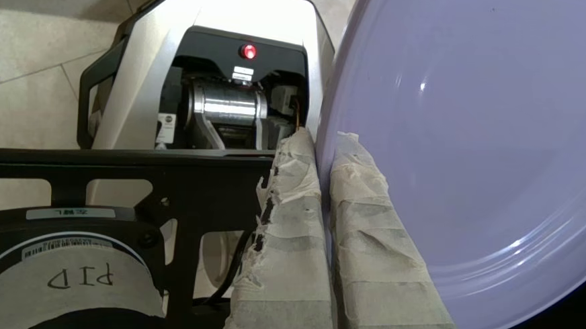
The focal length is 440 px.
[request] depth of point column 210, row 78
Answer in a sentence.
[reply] Point column 210, row 78 appears at a camera distance of 88.7 centimetres.
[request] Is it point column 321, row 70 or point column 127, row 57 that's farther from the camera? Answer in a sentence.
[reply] Depth comparison of point column 321, row 70 and point column 127, row 57: the farther is point column 321, row 70.
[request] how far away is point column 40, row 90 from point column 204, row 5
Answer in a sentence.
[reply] Point column 204, row 5 and point column 40, row 90 sit about 43.1 centimetres from each other.
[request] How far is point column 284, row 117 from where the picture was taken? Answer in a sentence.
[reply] From where the picture was taken, point column 284, row 117 is about 96.8 centimetres away.
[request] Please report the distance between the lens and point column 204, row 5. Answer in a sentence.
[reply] The camera sees point column 204, row 5 at a depth of 78.6 centimetres.
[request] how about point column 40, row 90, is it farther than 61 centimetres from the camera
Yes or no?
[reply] Yes.
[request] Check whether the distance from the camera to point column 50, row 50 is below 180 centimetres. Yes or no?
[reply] Yes.
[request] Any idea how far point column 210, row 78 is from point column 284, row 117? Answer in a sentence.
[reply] Between point column 210, row 78 and point column 284, row 117, the distance is 18.3 centimetres.
